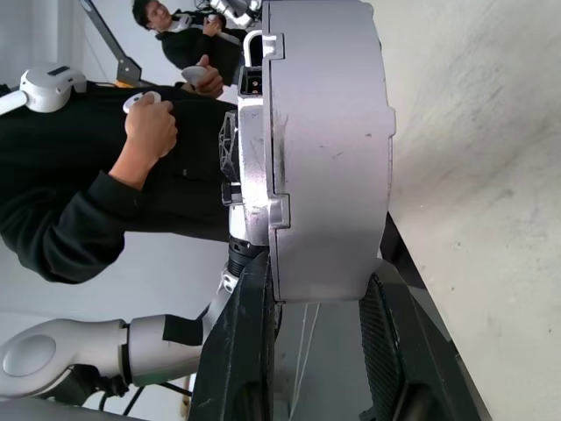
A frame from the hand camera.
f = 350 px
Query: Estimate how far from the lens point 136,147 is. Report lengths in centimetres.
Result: 53.2
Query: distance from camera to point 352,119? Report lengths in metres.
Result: 0.070
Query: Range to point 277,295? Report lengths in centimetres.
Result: 8.4
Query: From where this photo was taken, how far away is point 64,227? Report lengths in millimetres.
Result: 505
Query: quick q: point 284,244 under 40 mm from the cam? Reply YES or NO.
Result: NO
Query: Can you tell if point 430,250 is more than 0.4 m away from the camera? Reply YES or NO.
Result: NO
